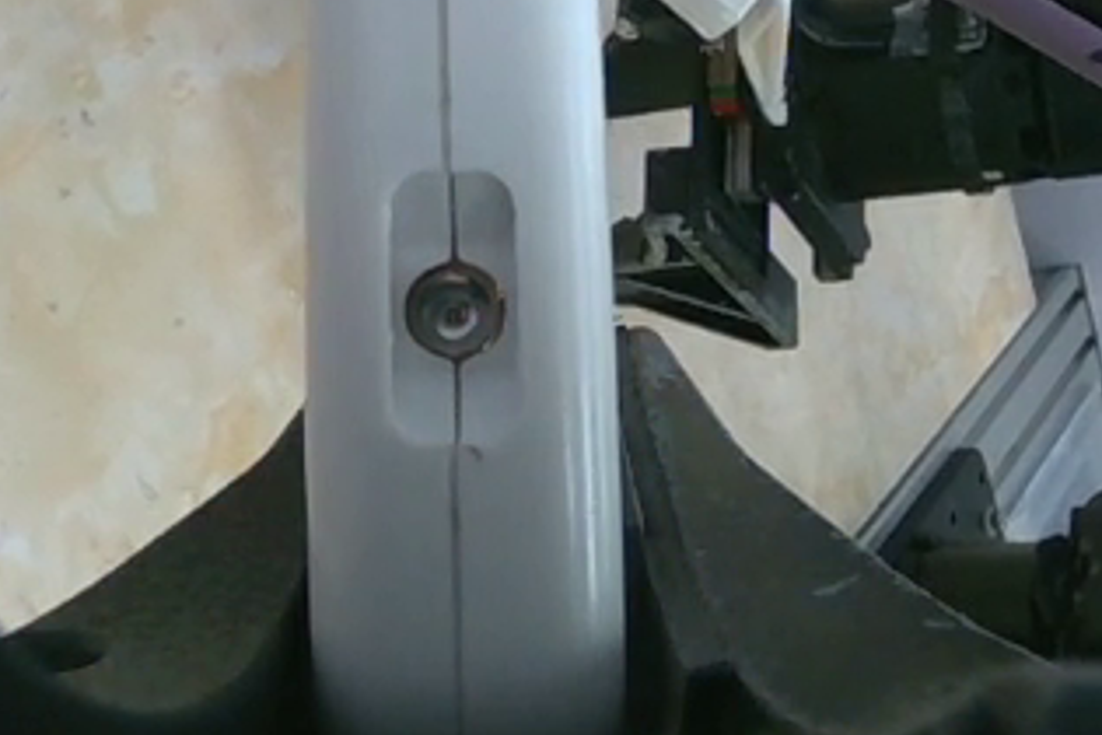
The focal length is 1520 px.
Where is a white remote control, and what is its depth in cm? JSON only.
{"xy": [460, 414], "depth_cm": 8.8}
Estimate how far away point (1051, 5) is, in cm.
32.5
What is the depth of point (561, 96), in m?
0.092
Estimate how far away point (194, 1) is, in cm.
38.3
